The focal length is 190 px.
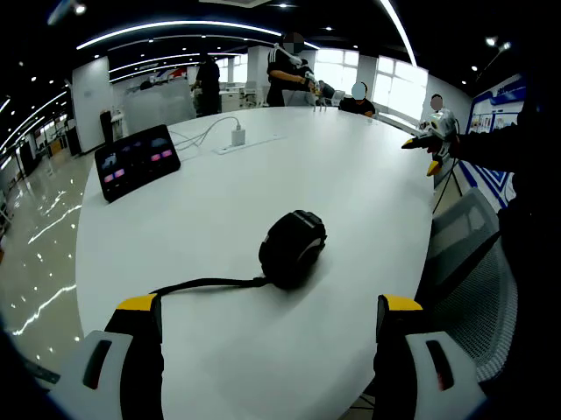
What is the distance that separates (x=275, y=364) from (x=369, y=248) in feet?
0.776

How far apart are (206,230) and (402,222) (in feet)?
1.317

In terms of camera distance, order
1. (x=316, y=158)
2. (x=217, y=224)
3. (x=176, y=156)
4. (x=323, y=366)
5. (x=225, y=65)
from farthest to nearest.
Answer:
(x=225, y=65), (x=316, y=158), (x=176, y=156), (x=217, y=224), (x=323, y=366)

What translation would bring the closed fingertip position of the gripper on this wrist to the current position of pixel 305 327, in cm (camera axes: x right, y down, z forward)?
(3.1, 7.4, 6.8)

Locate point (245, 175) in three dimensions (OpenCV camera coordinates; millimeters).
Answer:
(-71, -91, 435)

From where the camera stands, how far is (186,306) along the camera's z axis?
0.188 m

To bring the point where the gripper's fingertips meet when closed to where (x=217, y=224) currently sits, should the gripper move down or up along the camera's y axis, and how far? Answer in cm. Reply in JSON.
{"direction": "up", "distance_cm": 4.0}

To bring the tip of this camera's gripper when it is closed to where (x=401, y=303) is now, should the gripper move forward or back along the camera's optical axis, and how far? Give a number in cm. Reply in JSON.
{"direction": "back", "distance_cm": 3.4}

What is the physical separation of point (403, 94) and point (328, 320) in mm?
5816

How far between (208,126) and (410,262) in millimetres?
922

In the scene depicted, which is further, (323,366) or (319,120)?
(319,120)

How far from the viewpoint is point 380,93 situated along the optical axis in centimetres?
386.5

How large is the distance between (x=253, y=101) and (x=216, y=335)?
614.9cm

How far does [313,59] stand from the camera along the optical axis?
14.833 feet

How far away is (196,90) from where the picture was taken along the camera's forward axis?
2327 mm

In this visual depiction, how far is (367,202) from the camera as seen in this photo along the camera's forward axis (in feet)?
1.277

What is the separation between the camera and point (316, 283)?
0.761 ft

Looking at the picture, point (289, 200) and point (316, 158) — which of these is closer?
point (289, 200)

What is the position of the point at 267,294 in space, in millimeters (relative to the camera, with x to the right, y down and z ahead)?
(-10, 101, 216)

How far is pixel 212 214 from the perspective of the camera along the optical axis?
1.057ft

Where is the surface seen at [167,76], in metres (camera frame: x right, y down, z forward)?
(-3.420, -4.354, 3.925)

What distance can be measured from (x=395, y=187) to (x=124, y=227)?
68.2 centimetres

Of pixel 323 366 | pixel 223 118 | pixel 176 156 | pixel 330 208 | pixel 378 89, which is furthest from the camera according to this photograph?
pixel 378 89

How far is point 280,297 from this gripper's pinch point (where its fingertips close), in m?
0.109

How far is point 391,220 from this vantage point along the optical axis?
1.134 ft

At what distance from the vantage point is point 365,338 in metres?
0.174
